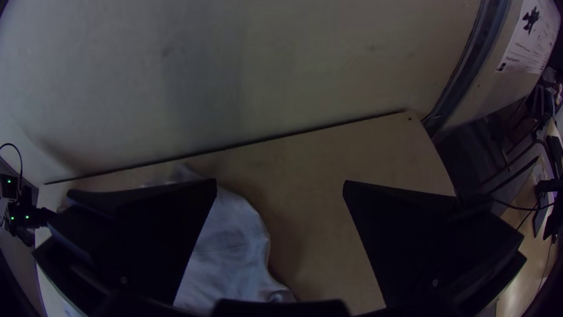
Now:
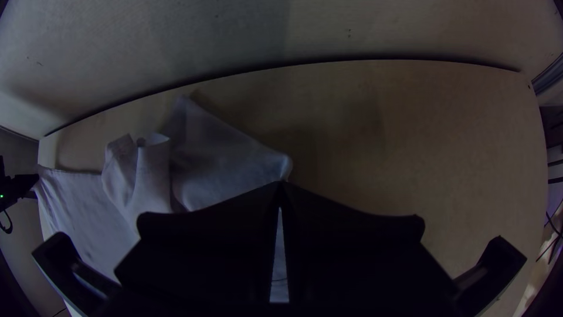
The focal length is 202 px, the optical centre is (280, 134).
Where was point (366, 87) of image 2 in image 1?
[266, 154]
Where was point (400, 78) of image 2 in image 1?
[285, 147]
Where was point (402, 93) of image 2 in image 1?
[285, 154]
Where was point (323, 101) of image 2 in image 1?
[246, 163]
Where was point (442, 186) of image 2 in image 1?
[312, 195]
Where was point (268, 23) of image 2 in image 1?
[219, 129]
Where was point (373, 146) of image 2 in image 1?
[269, 180]
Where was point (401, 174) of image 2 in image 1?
[285, 191]
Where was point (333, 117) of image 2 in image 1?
[250, 170]
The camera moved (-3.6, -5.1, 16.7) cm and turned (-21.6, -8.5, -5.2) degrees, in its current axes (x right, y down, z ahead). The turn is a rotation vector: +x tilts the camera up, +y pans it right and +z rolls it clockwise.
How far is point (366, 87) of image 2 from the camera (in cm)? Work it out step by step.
In image 1: (266, 154)
Lens distortion: too large to triangulate
Depth by eye ~ 13.6 cm
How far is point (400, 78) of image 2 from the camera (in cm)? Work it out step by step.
In image 1: (285, 147)
Lens distortion: too large to triangulate
Depth by eye ~ 13.2 cm
